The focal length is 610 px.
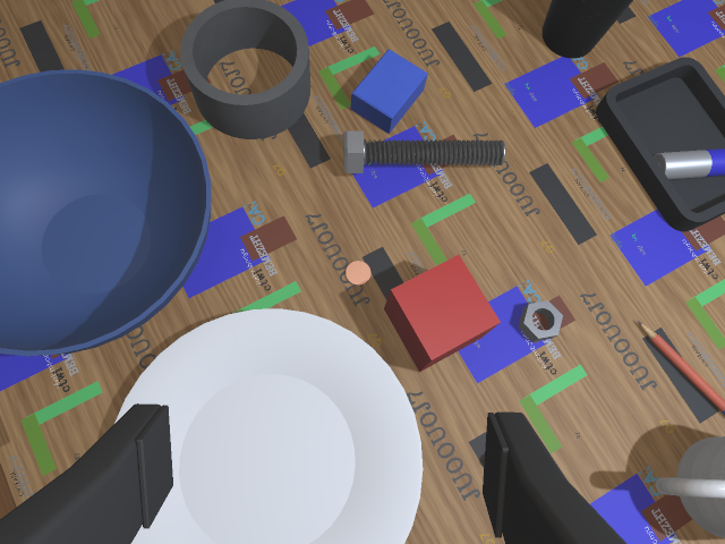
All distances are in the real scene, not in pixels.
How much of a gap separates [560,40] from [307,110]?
21.6 centimetres

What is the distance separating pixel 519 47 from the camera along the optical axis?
0.521m

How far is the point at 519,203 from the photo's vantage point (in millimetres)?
477

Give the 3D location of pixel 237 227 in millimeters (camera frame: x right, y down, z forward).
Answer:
(-94, -33, 458)

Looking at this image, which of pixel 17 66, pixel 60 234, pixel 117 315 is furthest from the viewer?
pixel 17 66

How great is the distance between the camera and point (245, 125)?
1.511ft

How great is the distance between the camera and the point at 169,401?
1.335 feet

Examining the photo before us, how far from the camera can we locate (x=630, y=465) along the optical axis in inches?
16.61

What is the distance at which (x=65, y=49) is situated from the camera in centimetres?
49.6

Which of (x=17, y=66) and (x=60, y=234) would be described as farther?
(x=17, y=66)

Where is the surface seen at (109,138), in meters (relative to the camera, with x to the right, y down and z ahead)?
(-0.184, -0.096, 0.444)

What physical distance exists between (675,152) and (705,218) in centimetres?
5.6

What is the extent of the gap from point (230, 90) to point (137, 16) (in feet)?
0.346

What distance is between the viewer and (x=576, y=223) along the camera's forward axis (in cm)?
47.4

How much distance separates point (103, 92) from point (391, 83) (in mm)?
208

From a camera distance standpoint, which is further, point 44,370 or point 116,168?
point 116,168

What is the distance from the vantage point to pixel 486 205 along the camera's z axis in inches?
18.69
